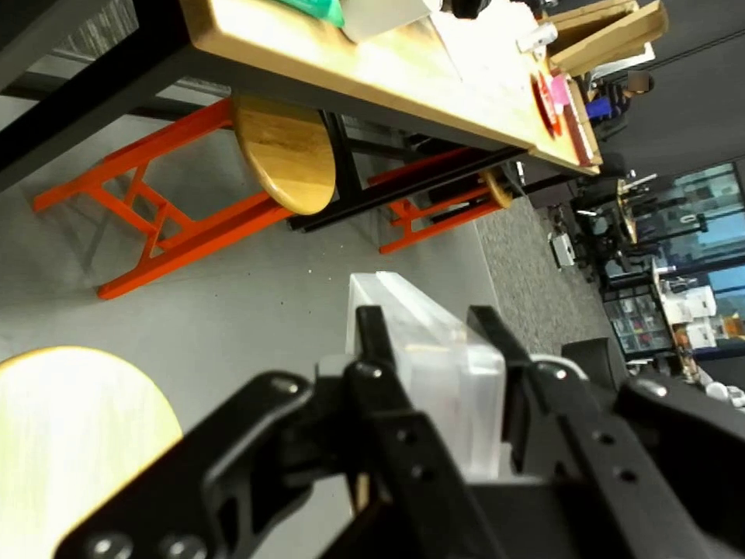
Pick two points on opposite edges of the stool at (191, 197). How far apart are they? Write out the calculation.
True size ≈ 27.0 cm
Opposite edges: (163, 128), (214, 251)
Apparent size = √((214 - 163)² + (251 - 128)²) = 133 px
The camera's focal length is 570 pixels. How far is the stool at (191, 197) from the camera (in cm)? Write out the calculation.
Distance = focal length · true size / apparent size = 570 · 27.0 / 133 = 115.7 cm
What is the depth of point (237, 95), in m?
1.075
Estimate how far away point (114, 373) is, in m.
0.711
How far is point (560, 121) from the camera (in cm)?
215.5
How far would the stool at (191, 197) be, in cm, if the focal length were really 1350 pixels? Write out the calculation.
Distance = focal length · true size / apparent size = 1350 · 27.0 / 133 = 274.1 cm
